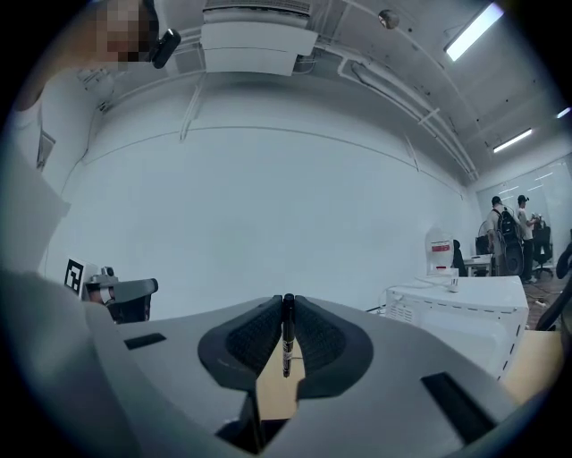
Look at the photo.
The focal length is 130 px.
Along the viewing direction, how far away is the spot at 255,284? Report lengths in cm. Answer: 72.5 centimeters
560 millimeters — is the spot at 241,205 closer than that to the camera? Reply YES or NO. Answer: NO
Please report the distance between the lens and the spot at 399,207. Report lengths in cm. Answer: 107.8 centimeters
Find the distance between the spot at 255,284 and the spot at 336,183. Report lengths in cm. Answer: 89.0 centimeters
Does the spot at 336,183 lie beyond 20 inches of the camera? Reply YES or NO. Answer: YES
